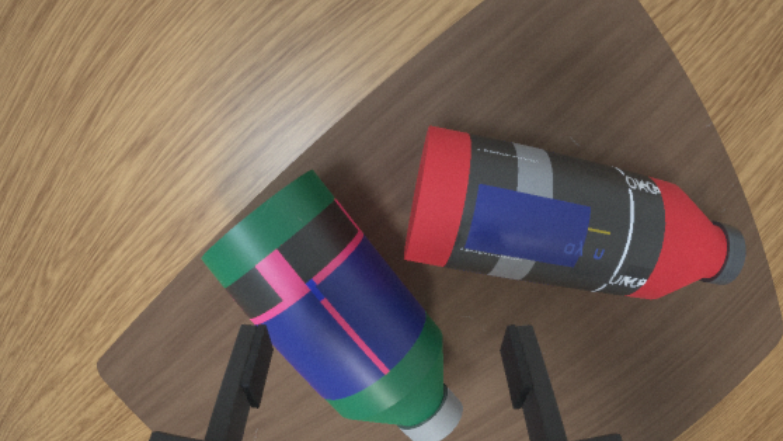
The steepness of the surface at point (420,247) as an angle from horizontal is 36°.
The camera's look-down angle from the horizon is 76°.
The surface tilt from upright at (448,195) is 78°.
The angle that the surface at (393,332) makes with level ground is 47°.
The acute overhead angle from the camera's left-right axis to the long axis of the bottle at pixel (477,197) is 10°.
